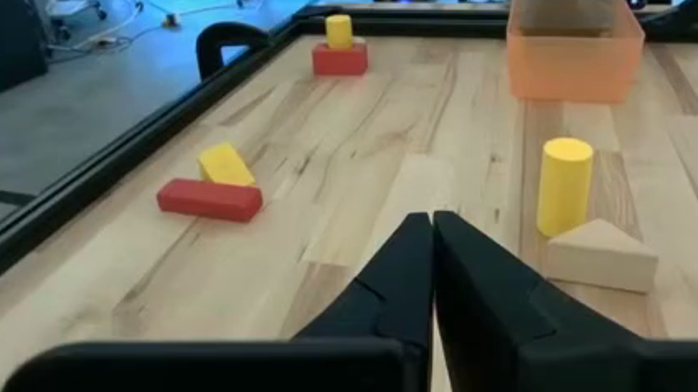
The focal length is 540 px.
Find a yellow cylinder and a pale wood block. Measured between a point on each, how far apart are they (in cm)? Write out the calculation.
Yellow cylinder: at (566, 152), depth ≈ 32.9 cm
Pale wood block: at (596, 256), depth ≈ 30.0 cm
Difference in the image plane ≈ 5.8 cm
Depth difference = 32.9 - 30.0 = 2.9 cm
Total distance = sqrt(difference in the image plane^2 + depth difference^2) = sqrt(5.8^2 + 2.9^2) = 6.5 cm
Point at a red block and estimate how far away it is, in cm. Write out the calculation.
Location: (200, 198)
Edge pixels: (157, 194), (260, 205)
Apparent size = sqrt((260 - 157)^2 + (205 - 194)^2) = 104 px
Real size ≈ 8.1 cm
Distance = focal length * real size / apparent size = 540 * 8.1 / 104 = 42.1 cm
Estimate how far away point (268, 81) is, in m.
0.631
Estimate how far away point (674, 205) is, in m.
0.375
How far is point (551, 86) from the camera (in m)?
0.520
